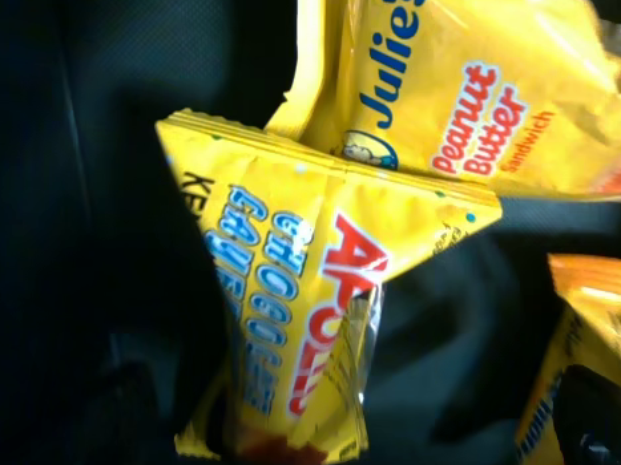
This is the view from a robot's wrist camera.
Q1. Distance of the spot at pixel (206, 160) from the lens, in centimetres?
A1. It's about 6.6cm away.

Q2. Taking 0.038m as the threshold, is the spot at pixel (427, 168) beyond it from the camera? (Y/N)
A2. Y

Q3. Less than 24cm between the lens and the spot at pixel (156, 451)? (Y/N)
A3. Y

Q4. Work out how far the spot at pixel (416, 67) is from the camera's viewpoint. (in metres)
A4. About 0.060m from the camera.

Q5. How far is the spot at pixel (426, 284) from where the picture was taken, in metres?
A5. 0.111m.

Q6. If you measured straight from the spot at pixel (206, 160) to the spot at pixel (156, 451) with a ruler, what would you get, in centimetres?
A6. My estimate is 10.9cm.

